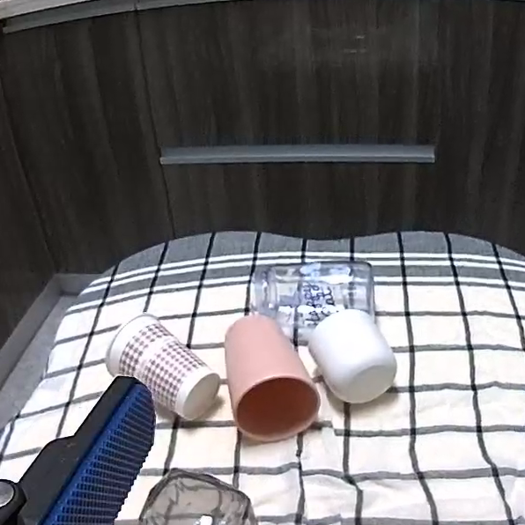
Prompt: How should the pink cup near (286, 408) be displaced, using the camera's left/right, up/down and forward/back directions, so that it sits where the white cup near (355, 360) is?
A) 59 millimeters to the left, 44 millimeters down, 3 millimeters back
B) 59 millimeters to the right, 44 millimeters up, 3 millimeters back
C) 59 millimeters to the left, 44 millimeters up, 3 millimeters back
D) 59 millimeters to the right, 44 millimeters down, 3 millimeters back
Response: B

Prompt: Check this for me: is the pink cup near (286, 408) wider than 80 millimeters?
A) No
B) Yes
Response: A

